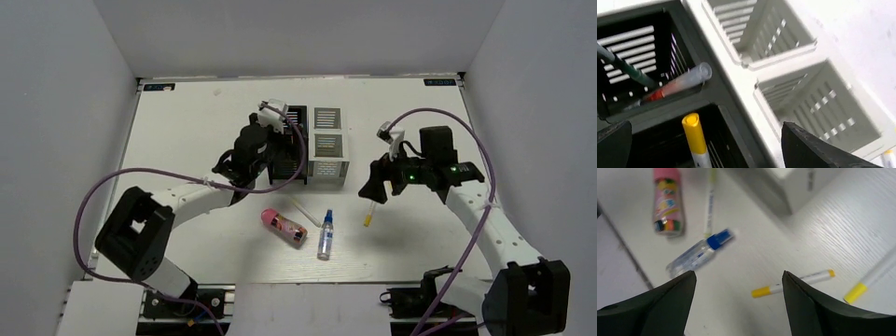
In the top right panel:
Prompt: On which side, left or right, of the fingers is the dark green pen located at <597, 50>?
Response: Left.

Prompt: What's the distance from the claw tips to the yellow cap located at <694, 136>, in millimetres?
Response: 42 millimetres.

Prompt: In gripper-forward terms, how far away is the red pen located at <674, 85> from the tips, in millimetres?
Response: 51 millimetres.

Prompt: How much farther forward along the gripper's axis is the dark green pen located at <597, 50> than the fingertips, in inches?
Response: 3.0 inches.

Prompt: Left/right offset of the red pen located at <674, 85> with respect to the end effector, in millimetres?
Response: Left by 24 millimetres.

